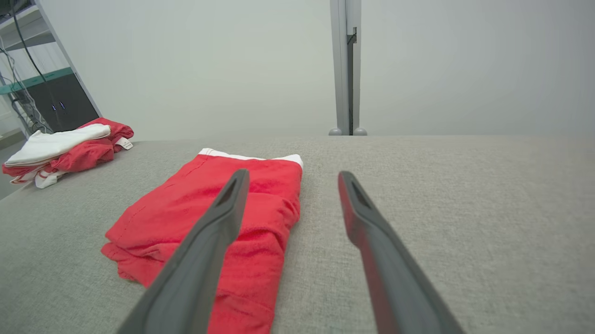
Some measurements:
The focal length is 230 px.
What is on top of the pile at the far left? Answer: A white piece of cloth lies on top of red cloth there.
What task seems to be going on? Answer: The gripper seems to be handling or folding red and white cloth items.
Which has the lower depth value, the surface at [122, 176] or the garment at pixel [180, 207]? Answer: the garment at pixel [180, 207]
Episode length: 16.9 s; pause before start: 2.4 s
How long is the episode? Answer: The episode is 16.9 s long.
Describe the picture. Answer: Two dark gripper fingers point over a grey surface with a red cloth with white edging in front and a red and white pile at the far left, against pale panels.
